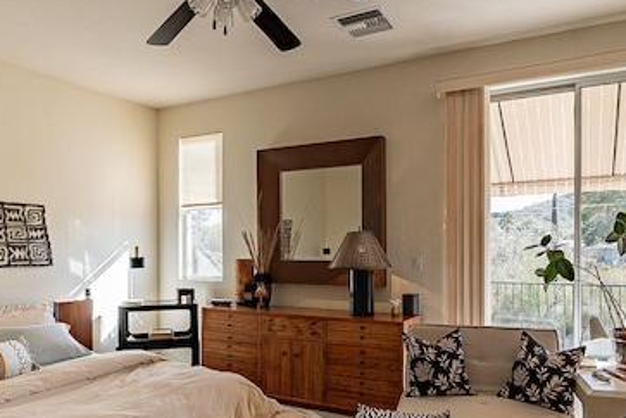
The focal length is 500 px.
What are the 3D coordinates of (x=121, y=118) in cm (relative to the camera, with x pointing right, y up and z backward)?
(-203, 94, -539)

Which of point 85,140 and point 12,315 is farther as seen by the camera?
point 85,140

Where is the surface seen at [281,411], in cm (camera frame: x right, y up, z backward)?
(-21, -138, -329)

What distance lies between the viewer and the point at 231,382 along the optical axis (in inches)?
122

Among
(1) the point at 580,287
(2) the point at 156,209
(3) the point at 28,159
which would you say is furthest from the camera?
(2) the point at 156,209

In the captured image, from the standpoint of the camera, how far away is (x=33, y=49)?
160 inches

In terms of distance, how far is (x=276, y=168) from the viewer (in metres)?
4.94

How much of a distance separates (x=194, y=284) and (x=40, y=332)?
191 centimetres

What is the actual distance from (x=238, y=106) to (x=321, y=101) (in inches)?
38.3

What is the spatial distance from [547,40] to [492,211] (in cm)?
135

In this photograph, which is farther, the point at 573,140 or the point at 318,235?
the point at 318,235

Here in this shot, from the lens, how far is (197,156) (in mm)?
5568

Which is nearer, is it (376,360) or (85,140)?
(376,360)

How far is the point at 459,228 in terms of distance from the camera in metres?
4.06

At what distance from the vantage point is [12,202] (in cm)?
431

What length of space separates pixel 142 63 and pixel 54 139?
3.77 feet

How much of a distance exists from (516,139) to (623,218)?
1143 millimetres

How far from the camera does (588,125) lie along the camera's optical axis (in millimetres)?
3853

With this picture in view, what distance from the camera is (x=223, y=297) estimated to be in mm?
5255

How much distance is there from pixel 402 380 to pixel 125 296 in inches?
124

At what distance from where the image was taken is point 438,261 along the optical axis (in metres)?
4.14

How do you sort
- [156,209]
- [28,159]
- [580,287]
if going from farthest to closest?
[156,209] > [28,159] > [580,287]

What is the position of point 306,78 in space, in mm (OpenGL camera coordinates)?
(-64, 1222, -4848)
